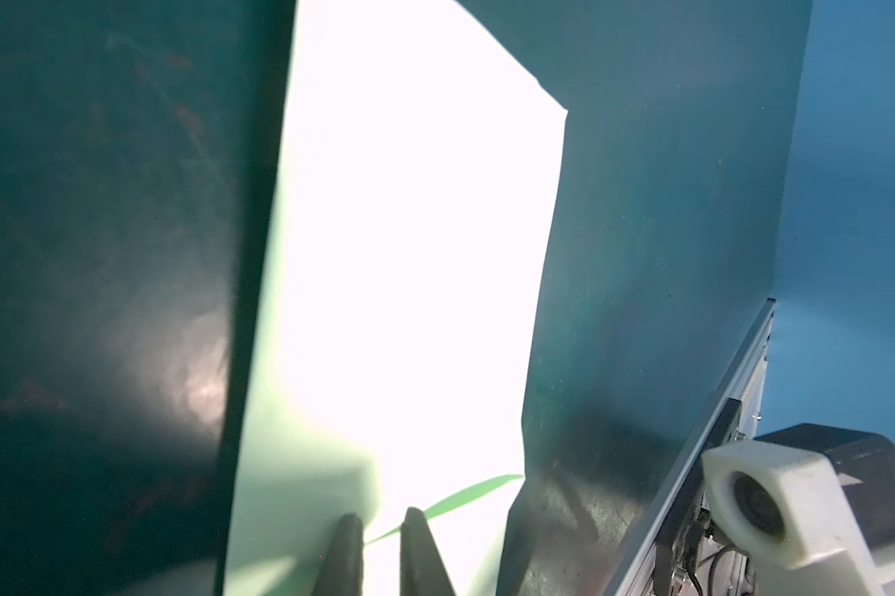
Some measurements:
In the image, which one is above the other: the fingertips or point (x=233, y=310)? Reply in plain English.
Point (x=233, y=310) appears above the fingertips in the image.
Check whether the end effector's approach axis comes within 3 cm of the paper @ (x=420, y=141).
No
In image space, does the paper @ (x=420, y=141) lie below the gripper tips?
No.
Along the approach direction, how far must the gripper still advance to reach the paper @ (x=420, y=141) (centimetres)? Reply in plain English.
In the pointing direction, the distance still to close between the jaws and the paper @ (x=420, y=141) is 2.9 cm.
